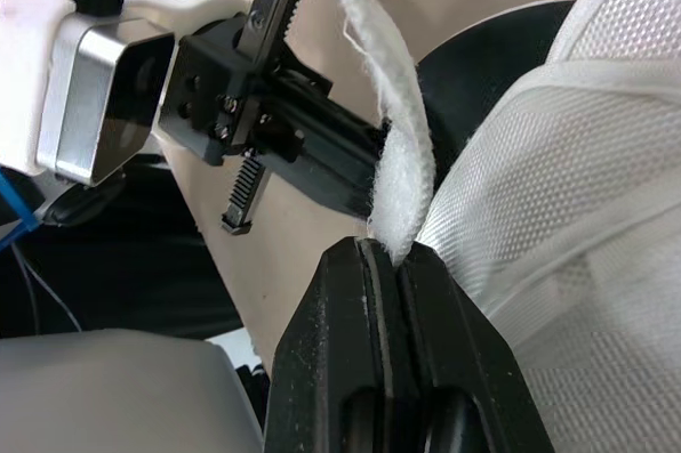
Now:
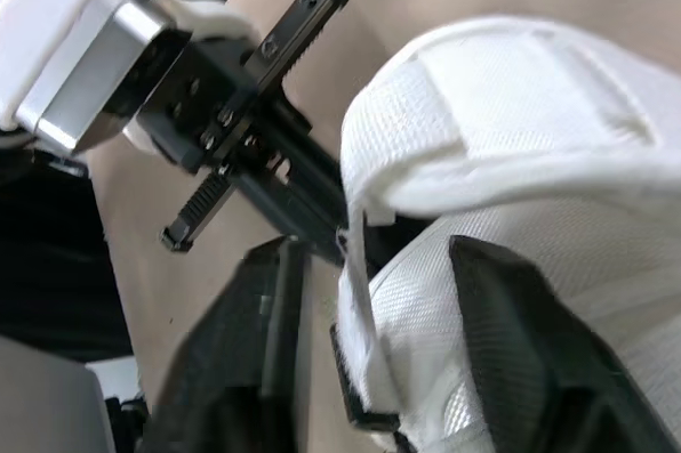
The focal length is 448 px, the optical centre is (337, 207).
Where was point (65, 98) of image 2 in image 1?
[68, 136]
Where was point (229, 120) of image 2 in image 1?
[234, 106]
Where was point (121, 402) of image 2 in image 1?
[252, 368]
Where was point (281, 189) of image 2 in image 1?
[303, 160]
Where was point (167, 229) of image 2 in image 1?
[224, 216]
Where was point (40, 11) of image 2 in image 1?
[20, 68]
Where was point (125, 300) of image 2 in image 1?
[228, 282]
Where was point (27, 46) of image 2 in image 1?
[22, 101]
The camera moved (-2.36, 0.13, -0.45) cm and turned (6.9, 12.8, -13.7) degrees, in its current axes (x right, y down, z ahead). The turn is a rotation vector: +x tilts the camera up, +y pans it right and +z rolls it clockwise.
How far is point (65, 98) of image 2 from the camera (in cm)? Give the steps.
Match in image 1: (68, 136)
Lens distortion: small
Without the rotation = (68, 136) rotated by (-6.9, -12.8, 13.7) degrees = (-59, 99)
Shift in x = -59 - 65 = -124 px
Pixels from centre = -59 - 337 = -396 px
Depth = (focal length * move right - pixels from centre * move ahead) / shift = (448 * (-2.36) - (-396) * (-0.45)) / (-124) = (-1057.28 - 178.2) / (-124) = -1235.48 / (-124) = 10.0 cm
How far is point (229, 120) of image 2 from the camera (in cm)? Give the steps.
Match in image 1: (234, 106)
Lens distortion: small
Without the rotation = (234, 106) rotated by (-6.9, -12.8, 13.7) degrees = (149, 121)
Shift in x = 149 - 229 = -80 px
Pixels from centre = 149 - 337 = -188 px
Depth = (focal length * move right - pixels from centre * move ahead) / shift = (448 * (-2.36) - (-188) * (-0.45)) / (-80) = (-1057.28 - 84.6) / (-80) = -1141.88 / (-80) = 14.3 cm
